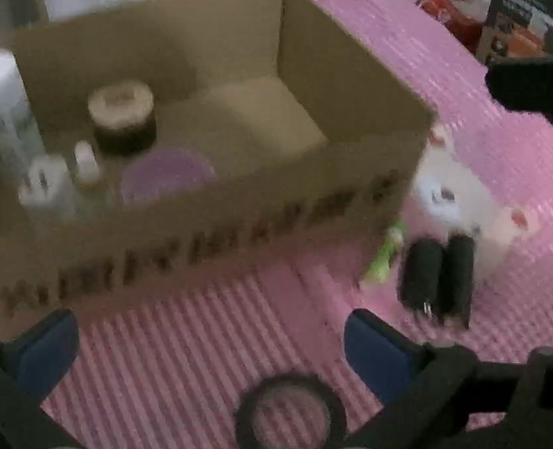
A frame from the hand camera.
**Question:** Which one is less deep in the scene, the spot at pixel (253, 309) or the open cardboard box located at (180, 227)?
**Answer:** the open cardboard box located at (180, 227)

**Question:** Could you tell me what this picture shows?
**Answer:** A gripper with blue pads reaches over a pink striped cloth, where an open cardboard box with a few small containers inside sits near a black ring, two dark cylinders and a white toy-like item.

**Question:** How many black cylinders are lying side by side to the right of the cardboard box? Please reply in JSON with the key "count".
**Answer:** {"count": 2}

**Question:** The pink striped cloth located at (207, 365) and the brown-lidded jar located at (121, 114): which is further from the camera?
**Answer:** the brown-lidded jar

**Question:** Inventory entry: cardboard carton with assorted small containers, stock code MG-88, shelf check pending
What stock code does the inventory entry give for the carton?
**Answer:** The stock code given is MG-88.

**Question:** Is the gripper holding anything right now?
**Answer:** No, its fingers are apart and it isn't holding anything.

